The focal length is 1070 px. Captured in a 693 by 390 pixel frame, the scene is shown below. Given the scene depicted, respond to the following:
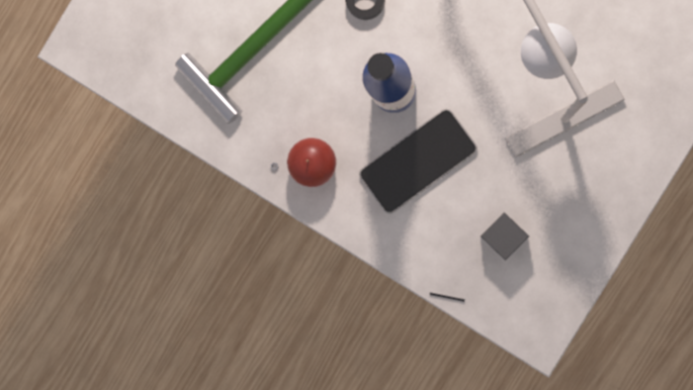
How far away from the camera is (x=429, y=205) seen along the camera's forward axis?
56.37 inches

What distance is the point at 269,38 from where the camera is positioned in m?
1.443

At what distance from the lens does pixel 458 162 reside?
142.1 centimetres

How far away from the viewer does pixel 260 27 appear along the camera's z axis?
1.443 meters

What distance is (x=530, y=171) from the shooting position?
55.82 inches

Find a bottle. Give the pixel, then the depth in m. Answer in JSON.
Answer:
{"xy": [389, 82], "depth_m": 1.255}

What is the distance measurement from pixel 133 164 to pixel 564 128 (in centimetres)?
108.6

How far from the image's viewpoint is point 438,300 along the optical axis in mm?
1427

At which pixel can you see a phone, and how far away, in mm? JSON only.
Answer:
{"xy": [418, 160], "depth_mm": 1427}

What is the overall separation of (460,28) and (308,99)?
22.6 cm

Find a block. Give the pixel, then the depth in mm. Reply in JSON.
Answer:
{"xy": [504, 236], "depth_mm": 1375}

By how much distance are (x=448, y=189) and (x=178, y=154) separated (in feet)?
2.987

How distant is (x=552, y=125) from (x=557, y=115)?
0.015 m

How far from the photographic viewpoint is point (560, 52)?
117.9cm

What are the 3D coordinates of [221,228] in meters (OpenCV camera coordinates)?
(-0.255, 0.068, 2.182)

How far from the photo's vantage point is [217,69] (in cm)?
144.6

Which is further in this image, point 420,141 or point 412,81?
point 420,141

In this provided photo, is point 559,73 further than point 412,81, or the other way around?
point 412,81

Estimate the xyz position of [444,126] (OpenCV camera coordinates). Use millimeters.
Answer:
(131, -92, 1424)
